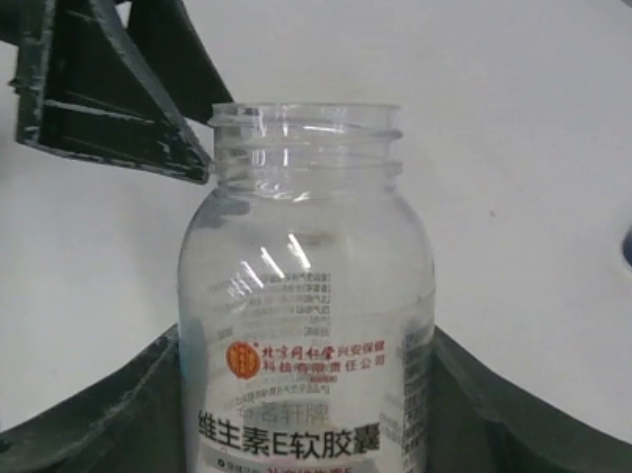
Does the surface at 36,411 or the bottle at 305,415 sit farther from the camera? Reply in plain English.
Of the surface at 36,411 and the bottle at 305,415, the one with the larger depth is the surface at 36,411.
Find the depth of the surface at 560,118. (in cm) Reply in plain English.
The z-distance from the camera to the surface at 560,118 is 57.3 centimeters.
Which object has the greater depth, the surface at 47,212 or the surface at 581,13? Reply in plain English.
Between the surface at 47,212 and the surface at 581,13, the more distant from the lens is the surface at 581,13.
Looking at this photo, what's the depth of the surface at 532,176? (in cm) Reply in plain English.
The surface at 532,176 appears at a camera distance of 53.1 centimeters.
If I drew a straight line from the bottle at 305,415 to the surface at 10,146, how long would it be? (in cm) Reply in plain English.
As the crow flies, the bottle at 305,415 to the surface at 10,146 is 59.1 centimeters.
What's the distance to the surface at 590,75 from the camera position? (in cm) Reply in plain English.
Seen from the camera, the surface at 590,75 lies at a depth of 60.8 centimeters.
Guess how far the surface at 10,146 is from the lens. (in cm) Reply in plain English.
The surface at 10,146 lies at roughly 59.9 centimeters from the camera.
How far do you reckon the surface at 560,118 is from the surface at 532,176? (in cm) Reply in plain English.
A straight line from the surface at 560,118 to the surface at 532,176 would be 8.3 centimeters long.
